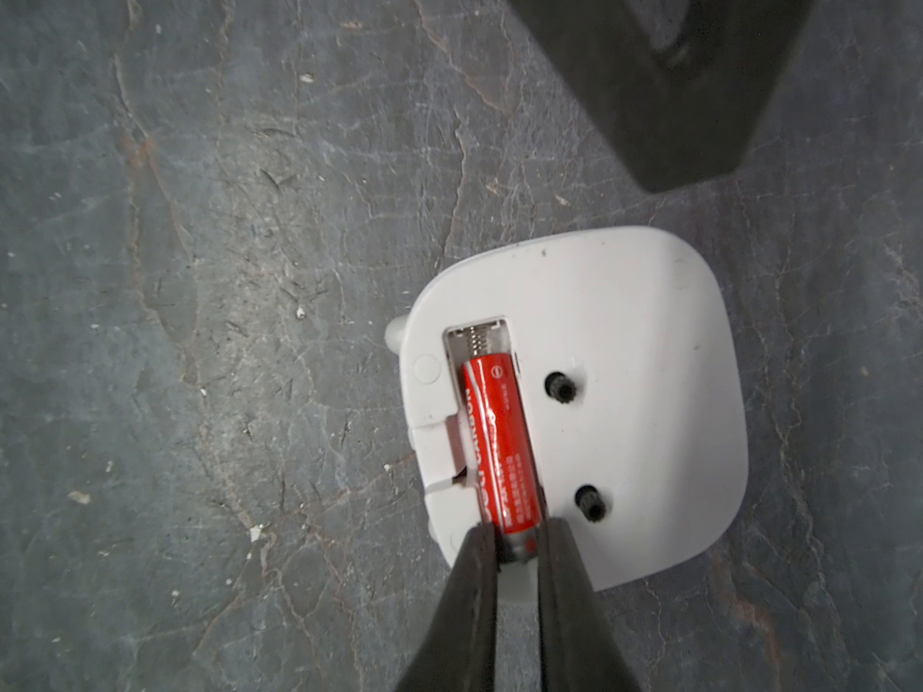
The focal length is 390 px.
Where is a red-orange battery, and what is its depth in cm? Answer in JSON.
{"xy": [499, 433], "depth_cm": 9.9}
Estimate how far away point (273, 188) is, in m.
0.126
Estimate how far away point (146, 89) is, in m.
0.121
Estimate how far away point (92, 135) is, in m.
0.120
